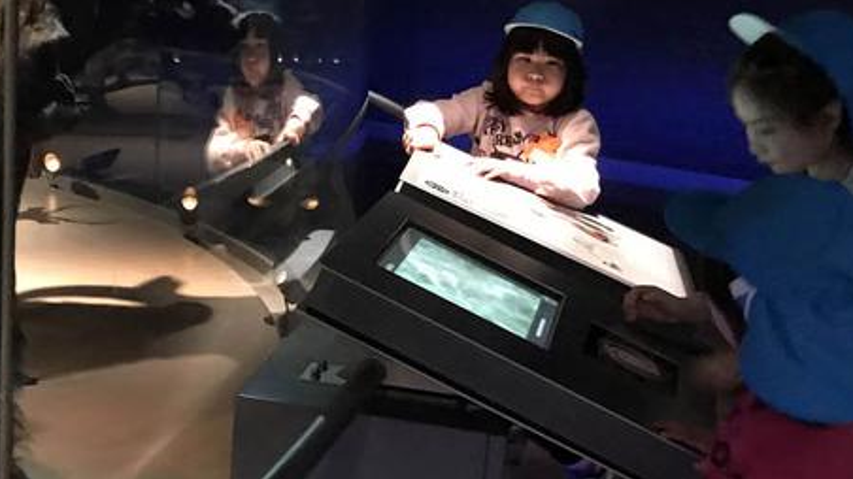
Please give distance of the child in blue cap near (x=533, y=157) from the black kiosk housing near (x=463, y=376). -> 4 feet
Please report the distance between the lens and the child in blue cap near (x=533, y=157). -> 15 feet
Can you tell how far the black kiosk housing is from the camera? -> 11 feet
